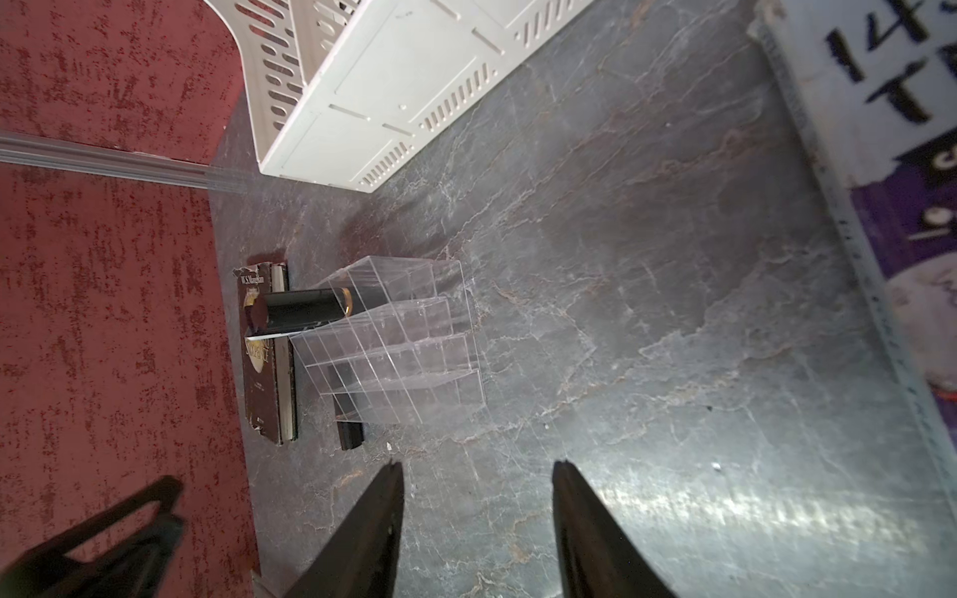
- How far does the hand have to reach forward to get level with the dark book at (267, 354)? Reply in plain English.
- Approx. 291 mm.
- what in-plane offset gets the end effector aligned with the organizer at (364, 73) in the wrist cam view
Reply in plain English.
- Translate 58 mm left and 105 mm up.
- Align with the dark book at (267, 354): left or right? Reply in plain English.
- My answer: left.
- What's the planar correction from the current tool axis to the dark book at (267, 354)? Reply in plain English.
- Go 268 mm left and 172 mm down.
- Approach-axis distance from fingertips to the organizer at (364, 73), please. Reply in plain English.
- Roughly 139 mm.
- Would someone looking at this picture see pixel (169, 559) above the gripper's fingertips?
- No.
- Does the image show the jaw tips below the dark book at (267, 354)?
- Yes.
